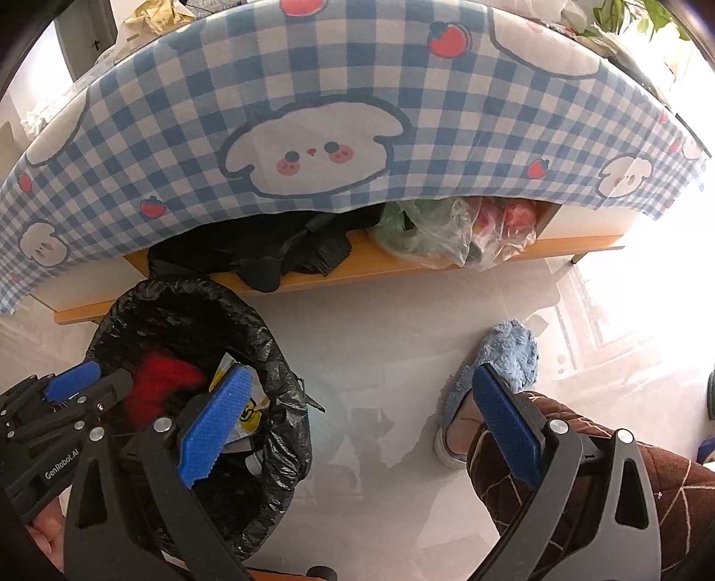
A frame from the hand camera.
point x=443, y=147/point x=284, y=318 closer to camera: point x=443, y=147
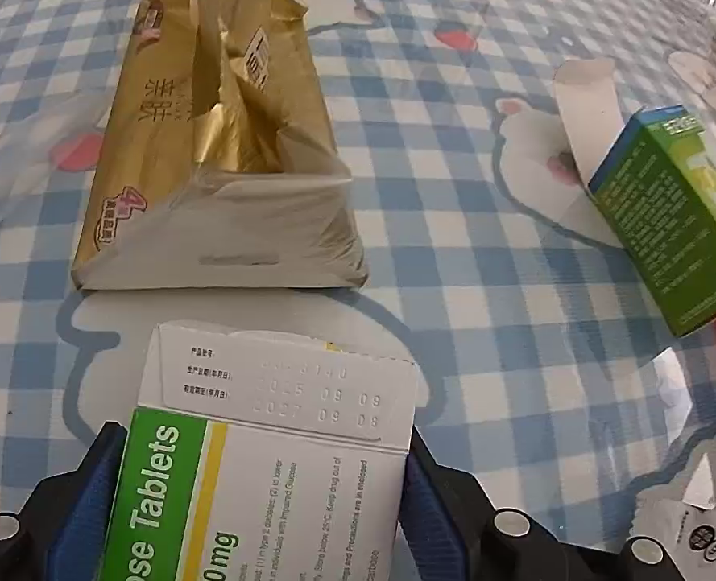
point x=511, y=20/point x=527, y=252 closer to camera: point x=527, y=252
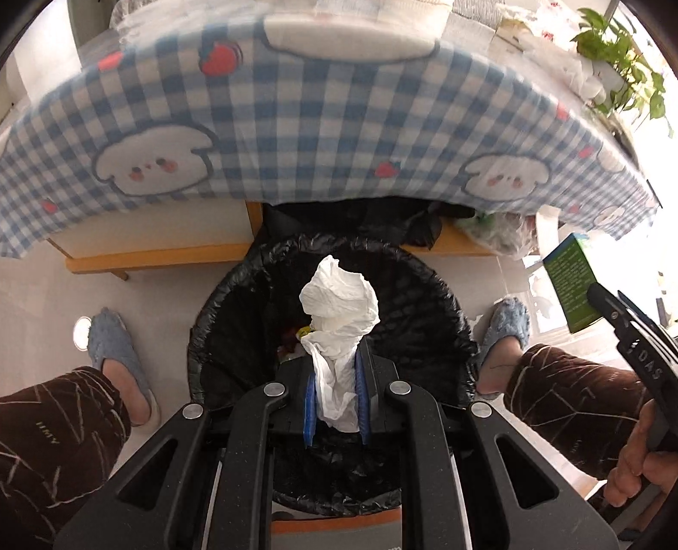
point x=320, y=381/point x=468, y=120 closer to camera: point x=320, y=381
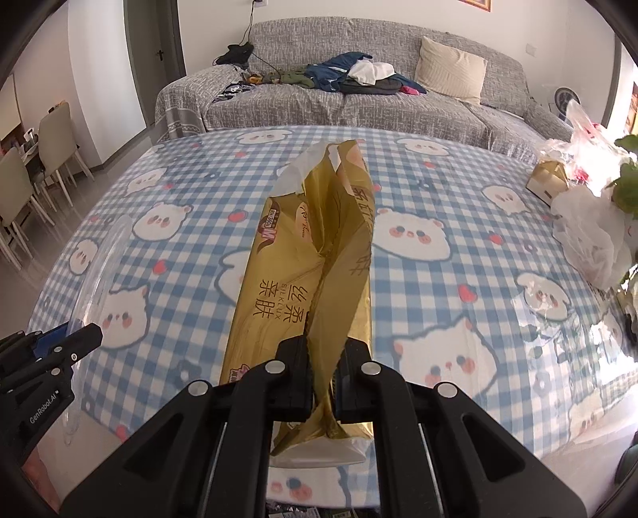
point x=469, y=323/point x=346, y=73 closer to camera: point x=469, y=323
